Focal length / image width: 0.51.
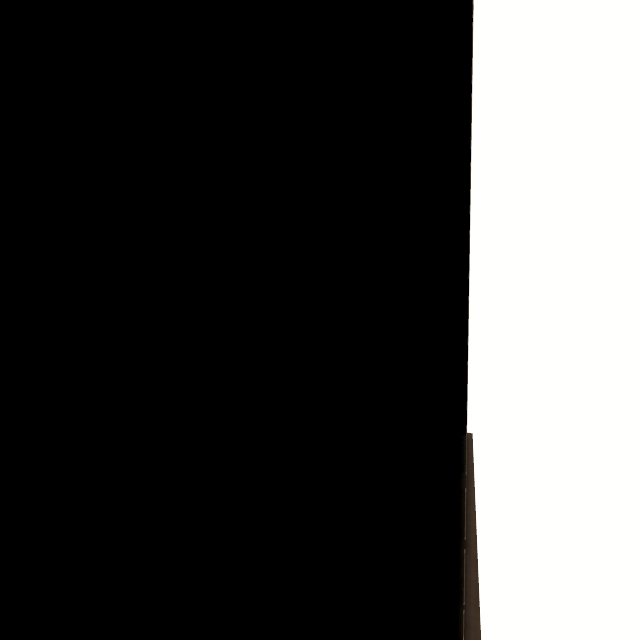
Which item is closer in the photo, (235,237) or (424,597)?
(235,237)

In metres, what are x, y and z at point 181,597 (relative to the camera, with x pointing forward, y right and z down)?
(0.102, -0.042, 0.084)

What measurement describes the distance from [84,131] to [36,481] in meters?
0.074

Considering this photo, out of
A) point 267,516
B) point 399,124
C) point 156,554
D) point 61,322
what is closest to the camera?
point 61,322

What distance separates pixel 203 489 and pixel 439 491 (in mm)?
1165

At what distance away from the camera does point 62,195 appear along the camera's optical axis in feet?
0.232

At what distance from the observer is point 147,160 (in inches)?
3.51

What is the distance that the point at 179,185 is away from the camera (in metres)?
0.099

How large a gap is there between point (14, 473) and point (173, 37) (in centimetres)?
11.5

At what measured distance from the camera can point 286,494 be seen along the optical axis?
0.161 meters

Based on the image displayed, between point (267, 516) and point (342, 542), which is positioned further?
point (342, 542)

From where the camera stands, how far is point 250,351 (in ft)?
0.435

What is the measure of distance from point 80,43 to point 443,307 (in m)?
1.153

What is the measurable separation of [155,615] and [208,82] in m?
0.159

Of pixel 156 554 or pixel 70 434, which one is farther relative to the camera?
pixel 156 554

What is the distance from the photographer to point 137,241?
0.087 m

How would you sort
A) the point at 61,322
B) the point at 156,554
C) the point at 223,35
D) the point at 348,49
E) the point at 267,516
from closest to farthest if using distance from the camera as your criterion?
the point at 61,322 → the point at 156,554 → the point at 223,35 → the point at 267,516 → the point at 348,49

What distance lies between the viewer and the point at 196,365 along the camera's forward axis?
106mm

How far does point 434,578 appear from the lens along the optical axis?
0.949m

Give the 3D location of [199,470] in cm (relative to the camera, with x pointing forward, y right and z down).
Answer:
(10.8, -3.8, 4.8)

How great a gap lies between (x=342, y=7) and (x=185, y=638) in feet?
1.073

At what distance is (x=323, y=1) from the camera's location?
192 mm

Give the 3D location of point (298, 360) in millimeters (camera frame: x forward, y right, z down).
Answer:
(170, -11, 20)
